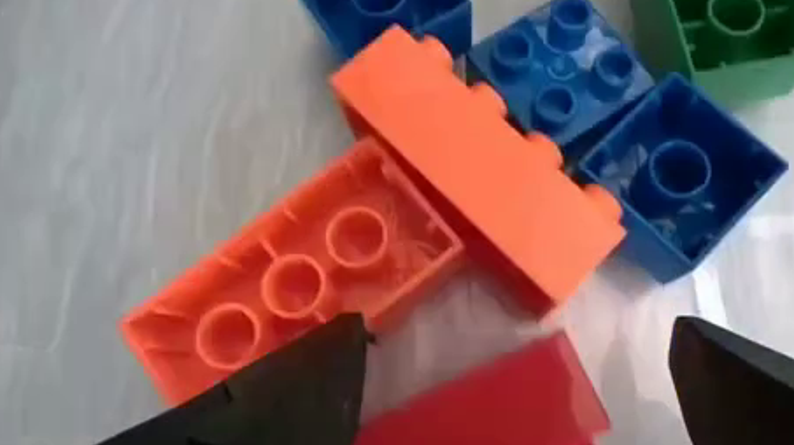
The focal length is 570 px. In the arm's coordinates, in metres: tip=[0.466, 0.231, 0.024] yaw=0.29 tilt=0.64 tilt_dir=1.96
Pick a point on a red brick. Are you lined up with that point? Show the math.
Red brick: at (467, 440)
Spot straight below the gripper: (518, 350)
Offset right in the picture: about -0.010 m
Offset up in the picture: about -0.018 m
Picture right, in the arm's axes = (cos(yaw), sin(yaw)) = (cos(0.29), sin(0.29)) = (0.958, 0.286)
Picture up, in the arm's axes = (-sin(yaw), cos(yaw)) = (-0.286, 0.958)
Move = offset right * picture right + offset up * picture up = -0.010 * (0.958, 0.286) + (-0.018) * (-0.286, 0.958) = (-0.004, -0.020) m
New position = tip + move = (0.466, 0.231) + (-0.004, -0.020) = (0.462, 0.211) m
Length of the move = sqrt((-0.004)^2 + (-0.020)^2) = 0.02040 m
Lined up (within 0.02 m)? 0.02040 >= 0.02, so no
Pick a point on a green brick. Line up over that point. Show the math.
Green brick: at (726, 11)
Spot straight below the gripper: (518, 350)
Offset right in the picture: about 0.050 m
Offset up in the picture: about 0.075 m
Picture right, in the arm's axes = (cos(yaw), sin(yaw)) = (cos(0.29), sin(0.29)) = (0.958, 0.286)
Picture up, in the arm's axes = (-sin(yaw), cos(yaw)) = (-0.286, 0.958)
Move = offset right * picture right + offset up * picture up = 0.050 * (0.958, 0.286) + 0.075 * (-0.286, 0.958) = (0.026, 0.086) m
New position = tip + move = (0.466, 0.231) + (0.026, 0.086) = (0.492, 0.317) m
Length of the move = sqrt(0.026^2 + 0.086^2) = 0.090 m
Already lined up (within 0.02 m)? 0.090 >= 0.02, so no
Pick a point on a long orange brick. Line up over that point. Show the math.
Long orange brick: at (475, 169)
Spot straight below the gripper: (518, 350)
Offset right in the picture: about -0.007 m
Offset up in the picture: about 0.031 m
Picture right, in the arm's axes = (cos(yaw), sin(yaw)) = (cos(0.29), sin(0.29)) = (0.958, 0.286)
Picture up, in the arm's axes = (-sin(yaw), cos(yaw)) = (-0.286, 0.958)
Move = offset right * picture right + offset up * picture up = -0.007 * (0.958, 0.286) + 0.031 * (-0.286, 0.958) = (-0.016, 0.028) m
New position = tip + move = (0.466, 0.231) + (-0.016, 0.028) = (0.450, 0.259) m
Length of the move = sqrt((-0.016)^2 + 0.028^2) = 0.032 m
Already lined up (within 0.02 m)? 0.032 >= 0.02, so no
